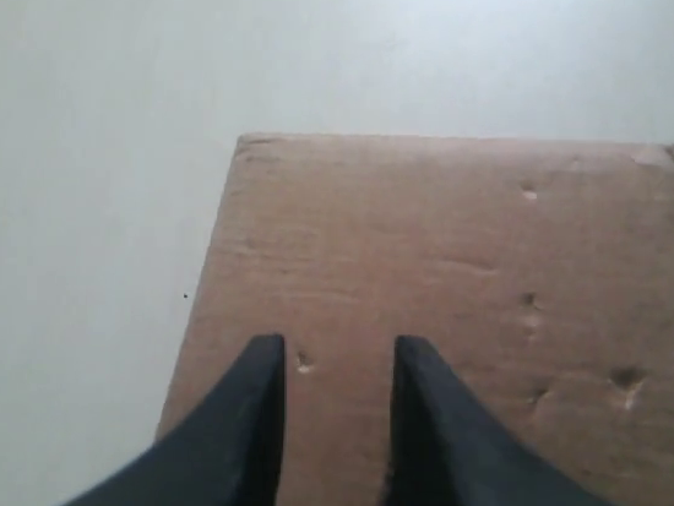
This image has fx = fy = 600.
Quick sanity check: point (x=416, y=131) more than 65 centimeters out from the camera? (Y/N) N
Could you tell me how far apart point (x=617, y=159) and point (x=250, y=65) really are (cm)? Around 24.8 centimeters.
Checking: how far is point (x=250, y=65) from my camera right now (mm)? I'd say 343 millimeters.
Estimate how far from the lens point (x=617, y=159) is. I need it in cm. About 14.1 centimeters from the camera.
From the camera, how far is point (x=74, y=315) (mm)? Looks like 307 millimeters.
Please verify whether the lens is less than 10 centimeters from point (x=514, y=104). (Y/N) N
